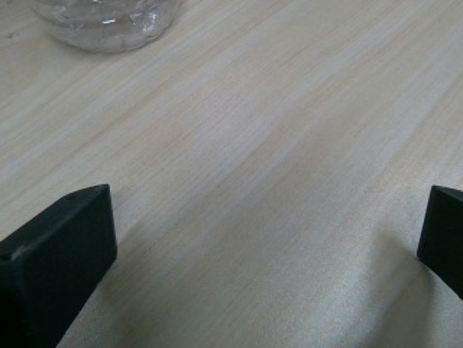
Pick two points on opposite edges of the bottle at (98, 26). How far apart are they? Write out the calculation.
True size ≈ 4.8 cm
Edge pixels: (45, 26), (167, 26)
Size in pixels = 167 - 45 = 122 px
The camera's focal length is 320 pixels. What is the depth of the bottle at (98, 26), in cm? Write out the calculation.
Depth = focal length × true size / size in pixels = 320 × 4.8 / 122 = 12.6 cm
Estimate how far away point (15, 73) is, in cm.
13.1
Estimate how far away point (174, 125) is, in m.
0.12
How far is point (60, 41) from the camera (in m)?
0.14
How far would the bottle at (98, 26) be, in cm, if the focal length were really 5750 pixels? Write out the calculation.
Depth = focal length × true size / size in pixels = 5750 × 4.8 / 122 = 226.2 cm
